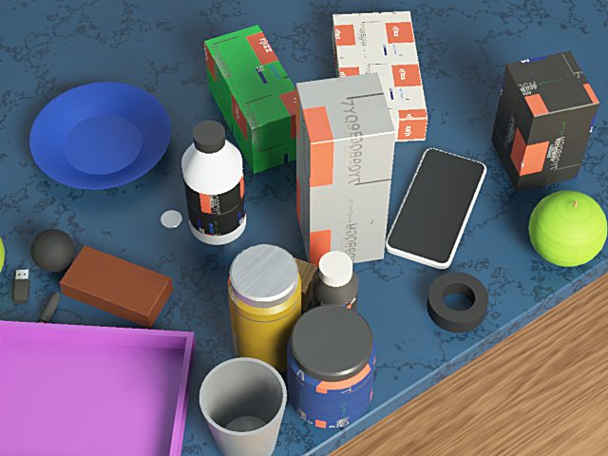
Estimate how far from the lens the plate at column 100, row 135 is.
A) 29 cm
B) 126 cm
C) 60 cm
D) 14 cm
B
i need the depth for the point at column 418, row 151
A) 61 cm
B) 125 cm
B
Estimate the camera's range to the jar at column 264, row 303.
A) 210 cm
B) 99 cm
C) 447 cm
B
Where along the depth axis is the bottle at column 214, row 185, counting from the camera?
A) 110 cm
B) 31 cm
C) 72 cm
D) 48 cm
A
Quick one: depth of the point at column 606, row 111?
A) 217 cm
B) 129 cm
B
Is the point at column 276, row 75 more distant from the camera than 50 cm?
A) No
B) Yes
B
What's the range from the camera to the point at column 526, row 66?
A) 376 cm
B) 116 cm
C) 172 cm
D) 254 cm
B
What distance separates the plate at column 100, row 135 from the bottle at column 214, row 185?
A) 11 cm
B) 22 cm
B
